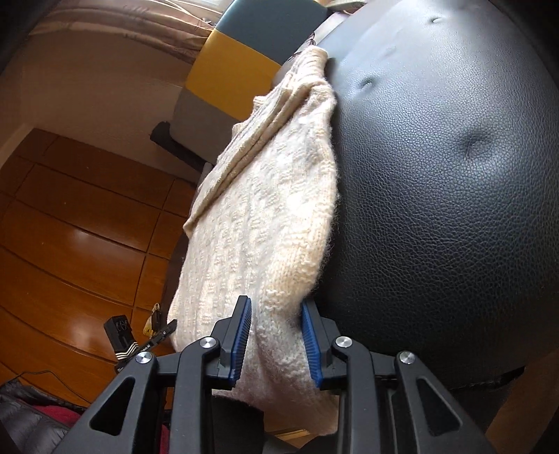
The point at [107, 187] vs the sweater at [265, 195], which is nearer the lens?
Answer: sweater at [265, 195]
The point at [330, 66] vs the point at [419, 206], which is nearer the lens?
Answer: point at [419, 206]
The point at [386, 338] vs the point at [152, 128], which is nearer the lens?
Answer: point at [386, 338]
